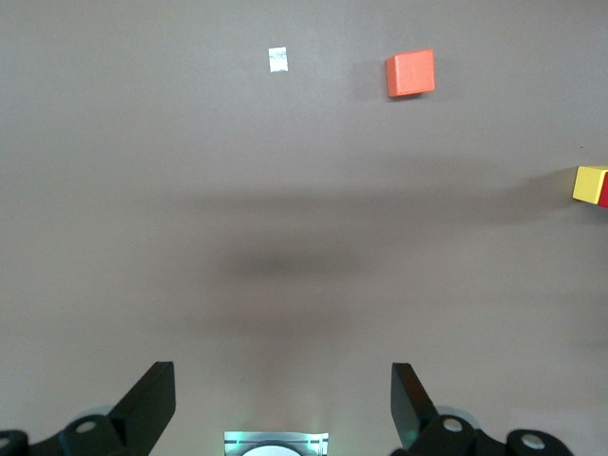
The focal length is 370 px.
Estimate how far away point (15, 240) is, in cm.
56.8
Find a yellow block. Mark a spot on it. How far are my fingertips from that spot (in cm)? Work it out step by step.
Where the fingertips would meet: at (283, 371), depth ≈ 16.4 cm
Yellow block: at (590, 176), depth ≈ 53.4 cm
Ahead = object depth − fingertip depth = 53.4 − 16.4 = 37.0 cm
Right of the fingertips ≈ 42.5 cm
Down from the fingertips ≈ -14.4 cm
Total distance = √(ahead² + right² + down²) = √(37.0² + 42.5² + (-14.4)²) = 58.2 cm
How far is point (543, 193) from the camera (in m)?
0.57
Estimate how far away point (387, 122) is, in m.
0.53
